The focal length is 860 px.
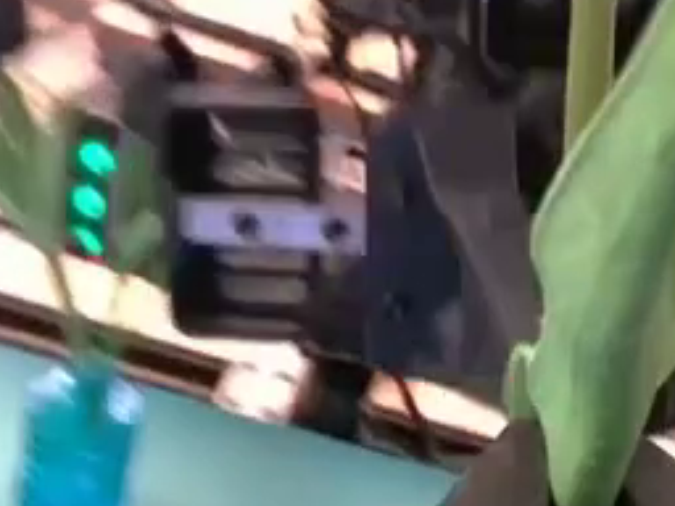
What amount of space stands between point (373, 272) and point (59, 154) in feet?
0.978

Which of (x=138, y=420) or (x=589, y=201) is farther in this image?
(x=138, y=420)

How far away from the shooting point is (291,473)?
629 mm

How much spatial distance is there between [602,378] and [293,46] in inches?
67.96

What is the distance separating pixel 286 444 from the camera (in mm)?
654

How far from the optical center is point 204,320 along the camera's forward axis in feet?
0.714

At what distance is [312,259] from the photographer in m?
0.208

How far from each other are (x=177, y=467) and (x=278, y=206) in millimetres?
442

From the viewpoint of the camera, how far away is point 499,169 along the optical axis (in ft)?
0.543

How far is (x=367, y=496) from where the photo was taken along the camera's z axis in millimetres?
622

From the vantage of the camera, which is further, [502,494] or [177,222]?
[177,222]

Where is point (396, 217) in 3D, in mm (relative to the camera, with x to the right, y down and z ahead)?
(13, -7, 184)

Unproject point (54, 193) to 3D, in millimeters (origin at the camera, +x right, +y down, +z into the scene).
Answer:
(-137, -28, 457)

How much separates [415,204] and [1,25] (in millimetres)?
303

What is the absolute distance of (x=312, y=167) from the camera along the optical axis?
21.0 centimetres

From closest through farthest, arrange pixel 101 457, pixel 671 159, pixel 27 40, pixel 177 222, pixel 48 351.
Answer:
pixel 671 159
pixel 177 222
pixel 27 40
pixel 101 457
pixel 48 351

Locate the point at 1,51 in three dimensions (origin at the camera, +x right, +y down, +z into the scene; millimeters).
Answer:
(-148, -90, 424)

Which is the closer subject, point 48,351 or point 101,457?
point 101,457

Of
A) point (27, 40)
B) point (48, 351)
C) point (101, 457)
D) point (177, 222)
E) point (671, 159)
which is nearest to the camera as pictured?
point (671, 159)

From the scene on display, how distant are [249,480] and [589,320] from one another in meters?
0.562

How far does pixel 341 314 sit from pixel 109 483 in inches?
14.90

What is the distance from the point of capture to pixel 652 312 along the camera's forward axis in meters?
0.076

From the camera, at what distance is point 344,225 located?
0.205 m
